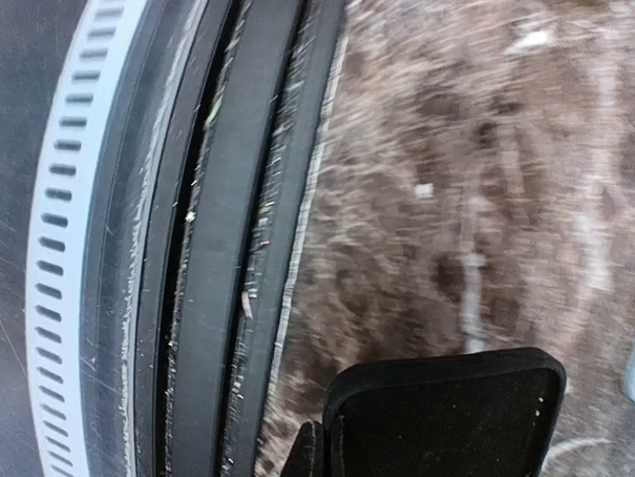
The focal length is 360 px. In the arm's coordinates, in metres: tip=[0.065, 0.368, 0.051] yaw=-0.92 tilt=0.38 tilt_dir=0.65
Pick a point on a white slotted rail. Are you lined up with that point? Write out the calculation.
White slotted rail: pixel (63, 264)
Where the gripper would land: (327, 381)
Error right in the image ≈ -0.115 m
Error up in the image ≈ 0.045 m
Image right, in the arm's axes = (cos(yaw), sin(yaw)) = (cos(-0.92), sin(-0.92)) = (0.606, -0.796)
Image up, in the arm's axes = (-sin(yaw), cos(yaw)) = (0.796, 0.606)
Move = error right × image right + error up × image up = -0.115 × (0.606, -0.796) + 0.045 × (0.796, 0.606) = (-0.034, 0.119) m
Goal = tip + move = (0.065, 0.368) + (-0.034, 0.119) = (0.031, 0.487) m
Distance to move = √((-0.034)² + 0.119²) = 0.124 m
Lined up (within 0.02 m)? 0.124 ≥ 0.02, so no
